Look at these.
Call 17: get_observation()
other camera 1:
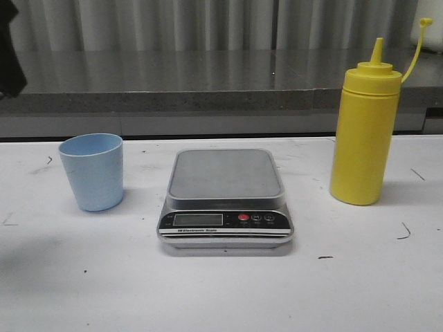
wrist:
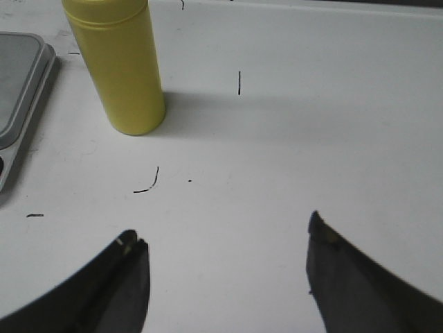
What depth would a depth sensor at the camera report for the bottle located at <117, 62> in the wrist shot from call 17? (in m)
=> Roughly 0.28 m.
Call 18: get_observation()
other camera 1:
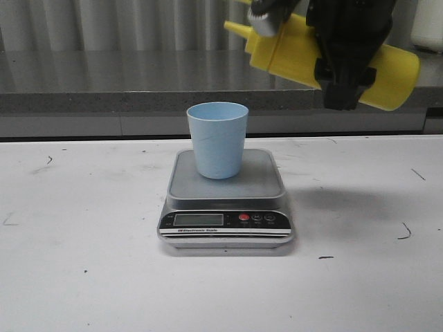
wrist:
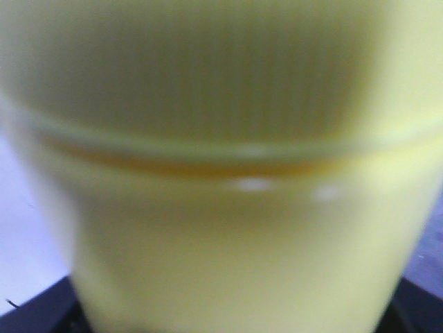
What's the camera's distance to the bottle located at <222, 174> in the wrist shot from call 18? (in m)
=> Roughly 0.09 m.
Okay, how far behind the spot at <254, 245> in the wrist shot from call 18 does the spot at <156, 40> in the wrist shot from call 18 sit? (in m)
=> Roughly 0.08 m.
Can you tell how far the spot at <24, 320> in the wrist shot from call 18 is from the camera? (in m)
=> Roughly 0.06 m.
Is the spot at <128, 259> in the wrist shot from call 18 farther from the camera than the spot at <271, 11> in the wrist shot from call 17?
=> No.
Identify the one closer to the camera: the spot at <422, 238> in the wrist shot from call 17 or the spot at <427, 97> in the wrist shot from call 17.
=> The spot at <422, 238> in the wrist shot from call 17.
